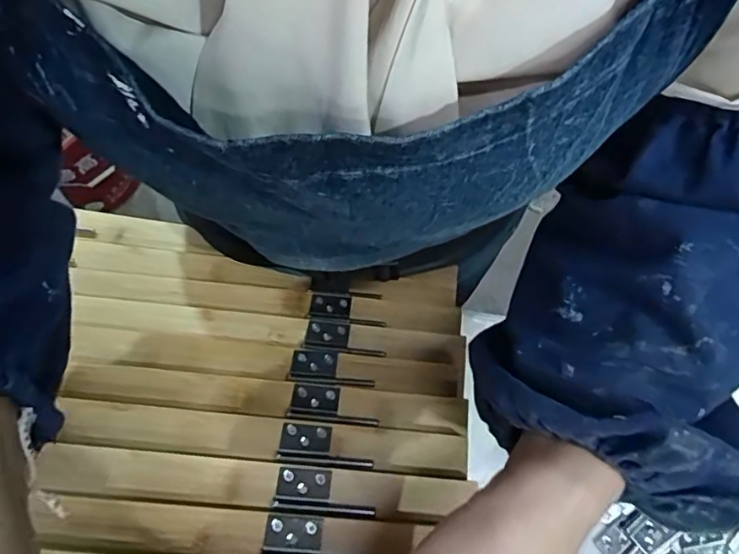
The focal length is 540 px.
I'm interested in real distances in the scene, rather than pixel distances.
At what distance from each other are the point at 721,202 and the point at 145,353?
34.2 centimetres

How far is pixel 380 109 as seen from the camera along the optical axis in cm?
15.8

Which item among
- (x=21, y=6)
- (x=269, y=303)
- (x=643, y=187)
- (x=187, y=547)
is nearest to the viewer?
(x=21, y=6)

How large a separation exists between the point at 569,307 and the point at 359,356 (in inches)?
6.30

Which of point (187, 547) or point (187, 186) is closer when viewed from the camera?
point (187, 186)

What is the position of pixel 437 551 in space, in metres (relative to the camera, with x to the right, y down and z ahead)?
(0.024, 0.098, 0.194)

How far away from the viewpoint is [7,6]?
0.16 m

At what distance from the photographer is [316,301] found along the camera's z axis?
407mm

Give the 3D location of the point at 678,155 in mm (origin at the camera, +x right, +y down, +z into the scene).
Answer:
(138, -54, 242)

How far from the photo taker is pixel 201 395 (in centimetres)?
34.7

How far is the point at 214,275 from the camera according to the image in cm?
43.1

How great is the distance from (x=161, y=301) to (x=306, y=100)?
0.28 m

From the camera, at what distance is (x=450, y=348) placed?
1.251ft

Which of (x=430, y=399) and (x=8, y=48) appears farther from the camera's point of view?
(x=430, y=399)

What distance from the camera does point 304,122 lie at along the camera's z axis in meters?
0.17

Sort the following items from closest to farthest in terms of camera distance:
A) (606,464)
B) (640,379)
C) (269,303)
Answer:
1. (606,464)
2. (640,379)
3. (269,303)

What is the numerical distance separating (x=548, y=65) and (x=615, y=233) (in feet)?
0.44

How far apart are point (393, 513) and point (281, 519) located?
0.06 m

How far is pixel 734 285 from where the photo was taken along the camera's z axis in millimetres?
232

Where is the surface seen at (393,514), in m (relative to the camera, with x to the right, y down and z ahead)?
(0.013, 0.131, 0.297)

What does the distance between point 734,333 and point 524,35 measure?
16.4 centimetres

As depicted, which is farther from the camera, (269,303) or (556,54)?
(269,303)

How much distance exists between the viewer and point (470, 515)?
199 millimetres
